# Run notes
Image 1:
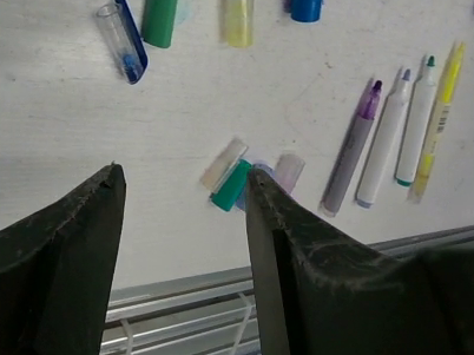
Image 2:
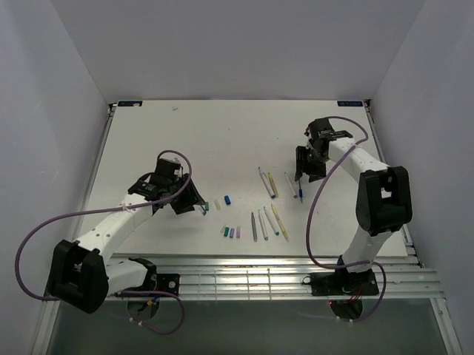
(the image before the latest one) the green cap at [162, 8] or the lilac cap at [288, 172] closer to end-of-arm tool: the green cap
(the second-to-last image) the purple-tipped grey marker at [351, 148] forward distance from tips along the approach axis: 4 inches
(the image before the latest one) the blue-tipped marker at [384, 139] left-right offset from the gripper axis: right: 5 inches
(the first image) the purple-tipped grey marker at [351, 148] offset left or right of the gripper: right: 4 inches
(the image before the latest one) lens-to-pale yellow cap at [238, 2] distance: 8 inches
